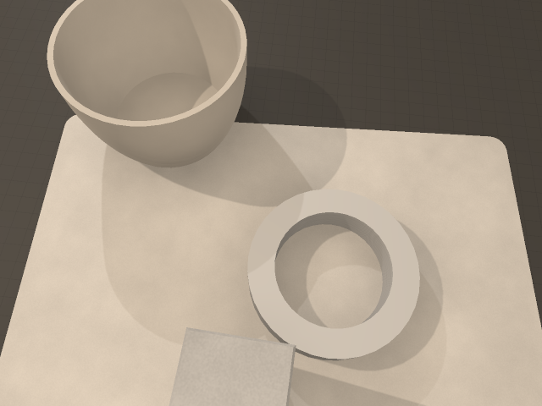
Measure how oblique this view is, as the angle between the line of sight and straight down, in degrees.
23
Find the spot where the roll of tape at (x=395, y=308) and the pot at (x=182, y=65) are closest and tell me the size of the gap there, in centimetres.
6
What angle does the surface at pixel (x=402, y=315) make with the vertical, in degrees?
90
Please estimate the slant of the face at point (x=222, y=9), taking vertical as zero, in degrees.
1
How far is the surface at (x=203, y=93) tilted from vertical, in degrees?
90
